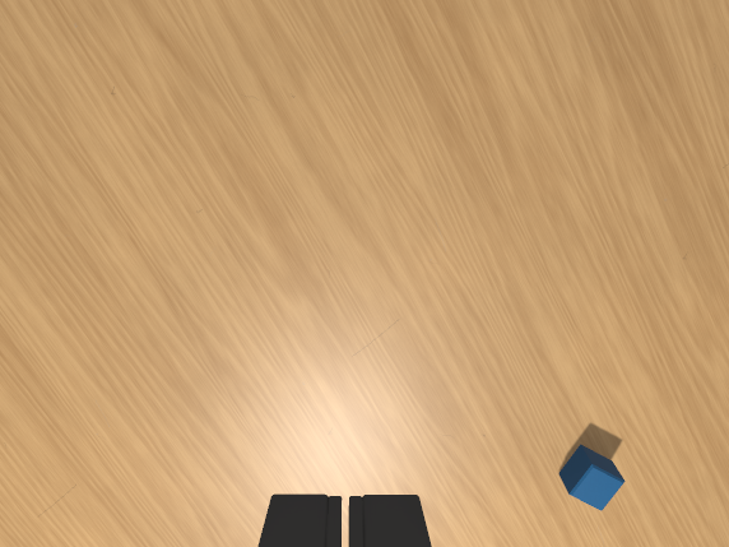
Pixel (96, 355) is at a depth of 320 mm.
Pixel (371, 395) sits 328 mm from the camera.
The photo places the block at (591, 477) at a depth of 320 mm.
The block at (591, 477) and pixel (371, 395) sit about 111 mm from each other.
Going straight from pixel (230, 156) to pixel (96, 355) covers 118 mm.
The camera is separated from pixel (73, 180) by 295 mm.
